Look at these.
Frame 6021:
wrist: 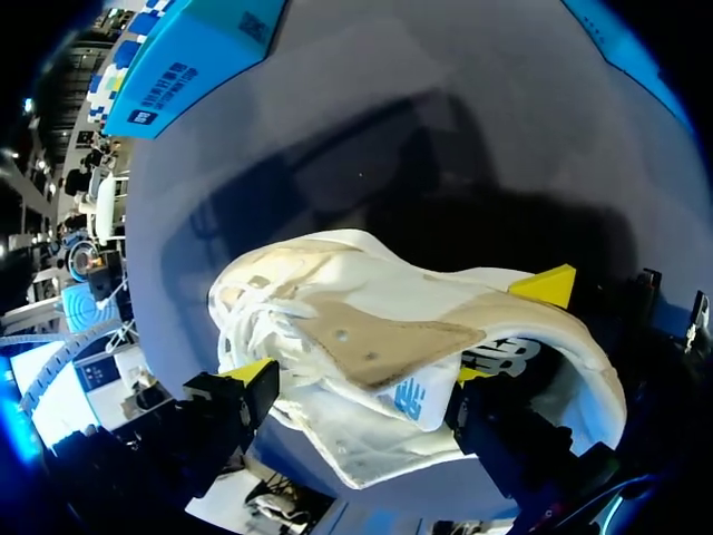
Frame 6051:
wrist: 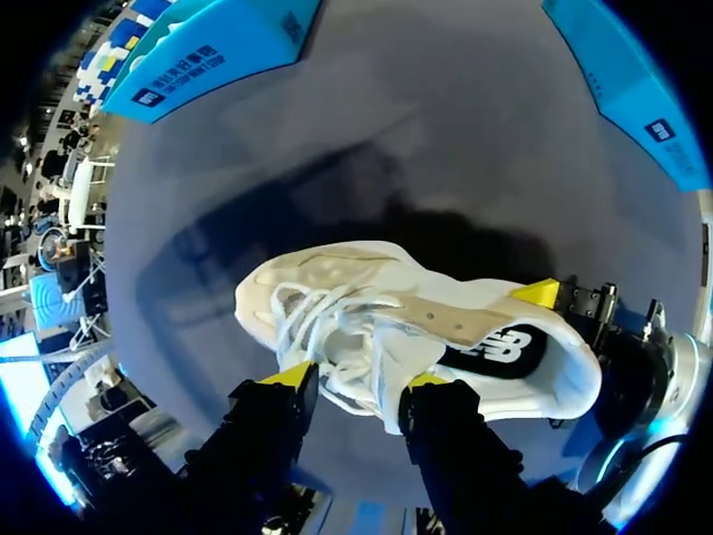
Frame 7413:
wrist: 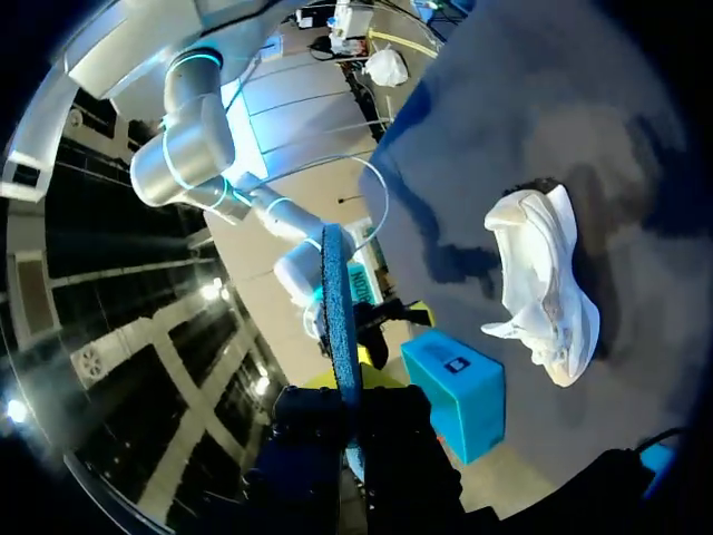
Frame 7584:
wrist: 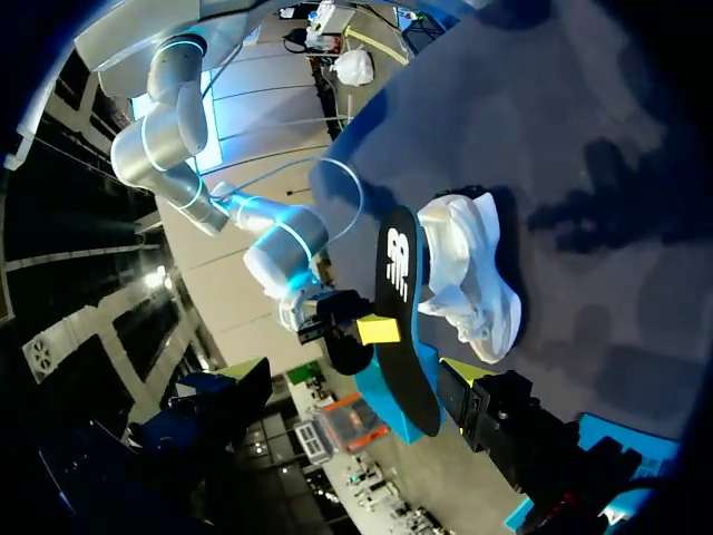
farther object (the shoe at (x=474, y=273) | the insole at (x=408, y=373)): The shoe
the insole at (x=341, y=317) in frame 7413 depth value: 0.079 m
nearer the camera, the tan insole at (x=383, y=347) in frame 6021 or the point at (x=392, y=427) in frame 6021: The tan insole at (x=383, y=347) in frame 6021
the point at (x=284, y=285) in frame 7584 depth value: 0.416 m
